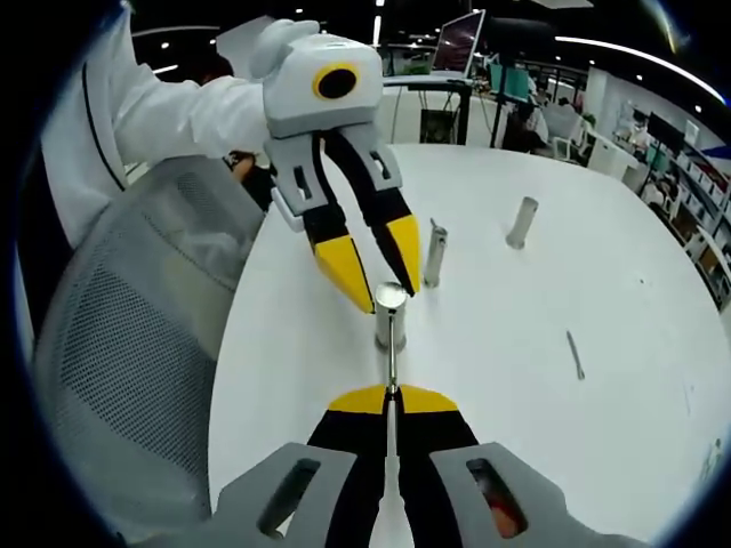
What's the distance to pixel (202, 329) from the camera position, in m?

About 0.228 meters from the camera.

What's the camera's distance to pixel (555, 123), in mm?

It's roughly 1580 millimeters from the lens.

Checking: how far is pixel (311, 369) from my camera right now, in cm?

I'd estimate 18.1 centimeters.

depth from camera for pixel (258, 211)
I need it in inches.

The depth is 13.0 inches.

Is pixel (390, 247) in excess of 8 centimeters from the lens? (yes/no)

yes

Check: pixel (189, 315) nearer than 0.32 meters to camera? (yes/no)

yes

